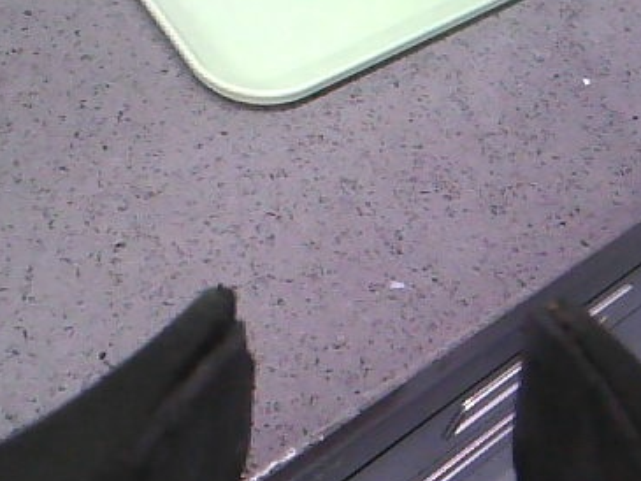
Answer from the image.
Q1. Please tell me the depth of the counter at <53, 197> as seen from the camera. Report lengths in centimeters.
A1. 33.0cm

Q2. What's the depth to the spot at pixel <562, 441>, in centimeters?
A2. 10.3cm

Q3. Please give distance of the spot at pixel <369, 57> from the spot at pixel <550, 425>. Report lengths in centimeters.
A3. 27.2cm

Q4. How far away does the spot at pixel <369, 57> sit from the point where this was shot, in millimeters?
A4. 360mm

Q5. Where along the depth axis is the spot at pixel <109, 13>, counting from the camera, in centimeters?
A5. 37.3cm

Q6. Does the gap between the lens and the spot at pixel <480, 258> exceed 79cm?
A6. no

